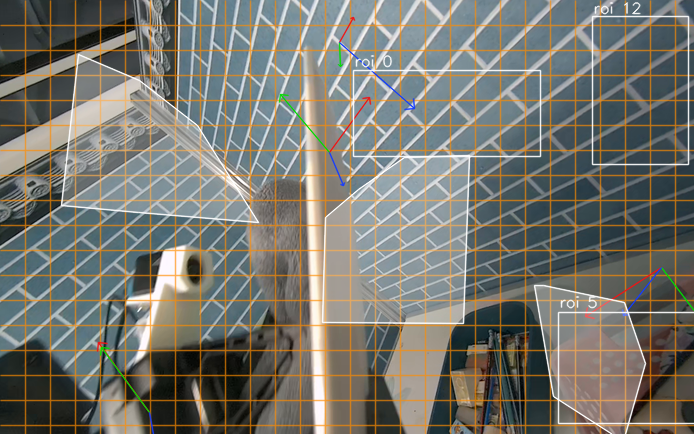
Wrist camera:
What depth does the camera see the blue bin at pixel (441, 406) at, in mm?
About 500mm.

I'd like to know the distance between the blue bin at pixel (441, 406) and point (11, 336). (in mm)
Around 755mm, point to point.

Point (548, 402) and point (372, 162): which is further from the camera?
Probably point (372, 162).

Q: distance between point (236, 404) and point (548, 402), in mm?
It's about 432mm.

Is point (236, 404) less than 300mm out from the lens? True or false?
True

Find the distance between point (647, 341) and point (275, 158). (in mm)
694mm

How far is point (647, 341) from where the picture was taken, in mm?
Around 337mm.

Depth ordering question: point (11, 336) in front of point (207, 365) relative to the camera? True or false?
False

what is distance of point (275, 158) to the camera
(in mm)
Estimated at 739mm.

